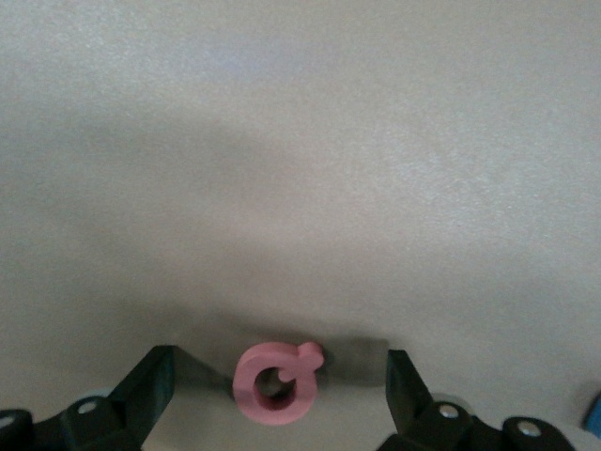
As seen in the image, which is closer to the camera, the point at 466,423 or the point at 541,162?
the point at 466,423

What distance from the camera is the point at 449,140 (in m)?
0.135

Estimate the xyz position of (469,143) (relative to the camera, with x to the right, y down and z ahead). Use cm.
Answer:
(6.2, -3.2, 13.5)

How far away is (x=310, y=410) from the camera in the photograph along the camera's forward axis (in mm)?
152

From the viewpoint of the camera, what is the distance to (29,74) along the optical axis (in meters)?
0.123

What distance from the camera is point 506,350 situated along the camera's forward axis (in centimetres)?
15.2

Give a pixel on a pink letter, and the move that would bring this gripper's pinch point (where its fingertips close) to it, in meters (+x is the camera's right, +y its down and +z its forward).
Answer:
[278,382], offset (0.000, 0.001, -0.015)

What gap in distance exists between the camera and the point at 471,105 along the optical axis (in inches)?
5.23

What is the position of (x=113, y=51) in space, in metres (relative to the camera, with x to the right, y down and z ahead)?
(-0.065, -0.061, 0.123)

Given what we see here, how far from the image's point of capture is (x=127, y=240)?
13.4 cm

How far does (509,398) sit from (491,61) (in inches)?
5.44

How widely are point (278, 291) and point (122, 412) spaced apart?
0.210ft

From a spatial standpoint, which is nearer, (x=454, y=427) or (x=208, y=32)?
(x=454, y=427)

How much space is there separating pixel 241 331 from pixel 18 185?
97 millimetres

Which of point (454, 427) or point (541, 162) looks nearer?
point (454, 427)

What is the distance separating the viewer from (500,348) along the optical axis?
0.151 metres

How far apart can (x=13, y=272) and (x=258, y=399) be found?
0.104 metres

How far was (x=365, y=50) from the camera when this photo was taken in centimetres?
12.7
